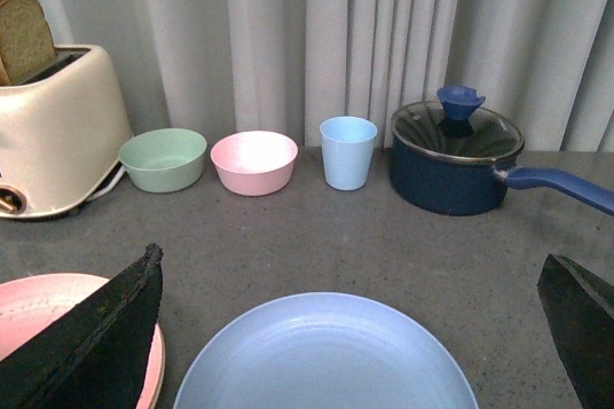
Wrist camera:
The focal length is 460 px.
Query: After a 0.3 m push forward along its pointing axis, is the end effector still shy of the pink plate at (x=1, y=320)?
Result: Nope
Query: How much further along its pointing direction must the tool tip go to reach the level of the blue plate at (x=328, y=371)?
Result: Approximately 16.7 cm.
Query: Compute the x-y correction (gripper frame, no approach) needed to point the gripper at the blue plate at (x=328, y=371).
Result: It's 0.6 cm right and 27.1 cm down in the gripper's frame.
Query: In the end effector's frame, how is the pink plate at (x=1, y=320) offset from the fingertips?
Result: Using the gripper's own axes, the move from the fingertips to the pink plate at (x=1, y=320) is 28.6 cm left, 25.4 cm down and 20.4 cm forward.
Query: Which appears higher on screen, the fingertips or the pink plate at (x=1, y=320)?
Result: In the photo, the fingertips appear higher than the pink plate at (x=1, y=320).
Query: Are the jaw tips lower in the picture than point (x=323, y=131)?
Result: Yep.
